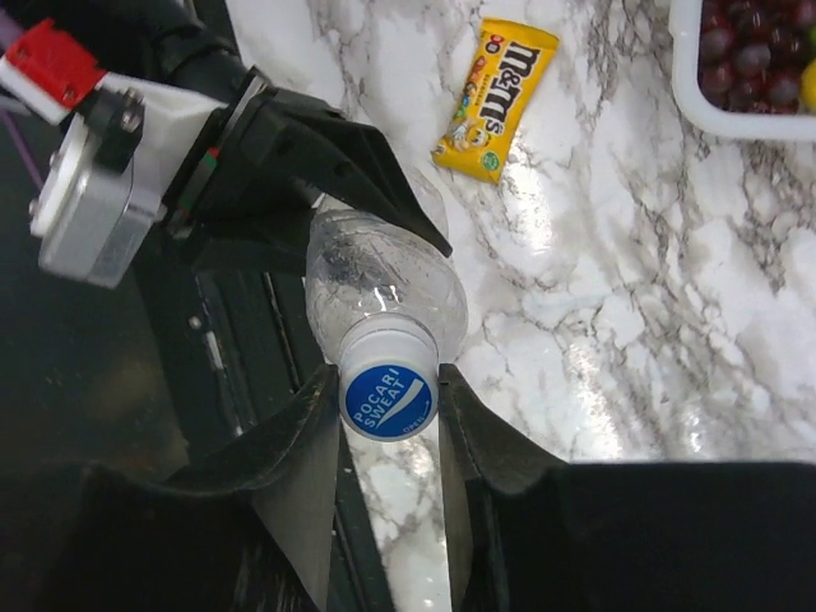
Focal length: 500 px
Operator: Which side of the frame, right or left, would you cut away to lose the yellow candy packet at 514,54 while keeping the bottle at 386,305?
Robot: right
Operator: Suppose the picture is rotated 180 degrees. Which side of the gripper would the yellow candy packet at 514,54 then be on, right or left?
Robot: left
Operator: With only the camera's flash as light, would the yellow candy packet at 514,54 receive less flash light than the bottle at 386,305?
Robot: yes
